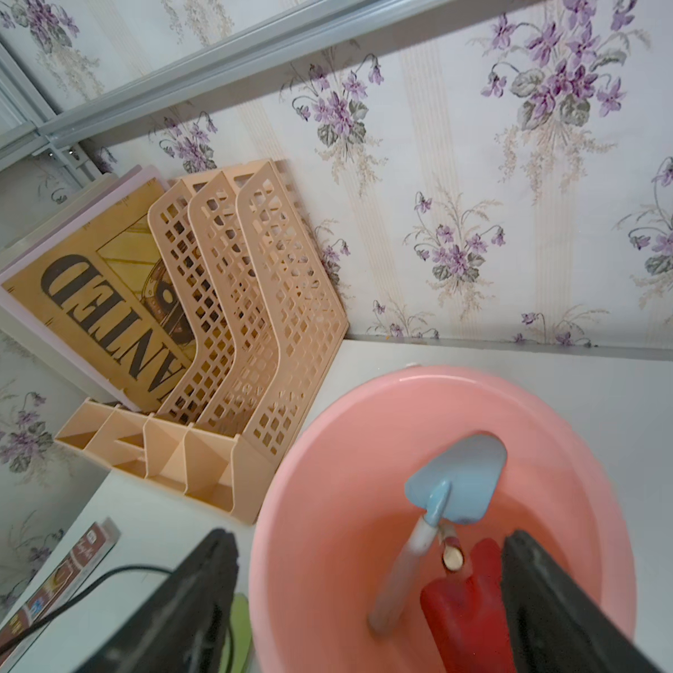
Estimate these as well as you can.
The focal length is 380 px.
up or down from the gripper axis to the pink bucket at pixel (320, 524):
down
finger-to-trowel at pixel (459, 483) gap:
239 mm
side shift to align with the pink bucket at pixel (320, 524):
left by 32 mm
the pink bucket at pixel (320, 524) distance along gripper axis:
132 mm
